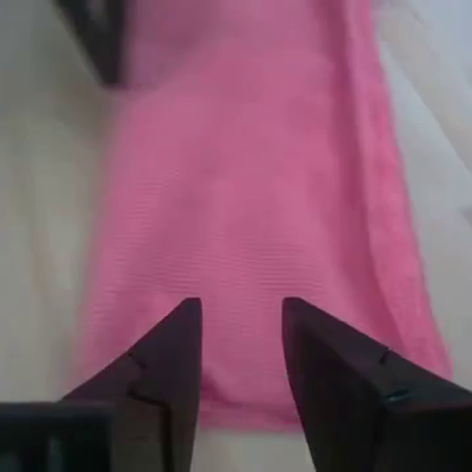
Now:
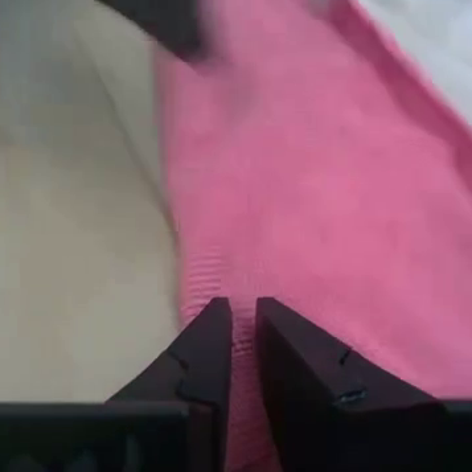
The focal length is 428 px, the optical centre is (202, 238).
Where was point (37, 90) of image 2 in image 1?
out of view
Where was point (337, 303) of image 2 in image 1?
hidden
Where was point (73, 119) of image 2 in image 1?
out of view
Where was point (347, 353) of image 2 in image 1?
on the gripper
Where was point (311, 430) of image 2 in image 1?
on the gripper
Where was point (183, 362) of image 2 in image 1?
on the gripper
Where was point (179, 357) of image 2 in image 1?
on the gripper
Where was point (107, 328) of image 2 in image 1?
out of view
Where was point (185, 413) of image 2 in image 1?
on the gripper
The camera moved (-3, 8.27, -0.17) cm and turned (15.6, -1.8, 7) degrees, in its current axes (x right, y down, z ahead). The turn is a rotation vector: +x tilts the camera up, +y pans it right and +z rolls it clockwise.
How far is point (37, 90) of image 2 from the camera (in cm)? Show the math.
Same point in image 1: out of view, so can't triangulate
Estimated depth ≈ 18.3 cm
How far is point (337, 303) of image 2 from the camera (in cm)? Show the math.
Same point in image 1: hidden, so can't triangulate
Estimated depth ≈ 12.3 cm
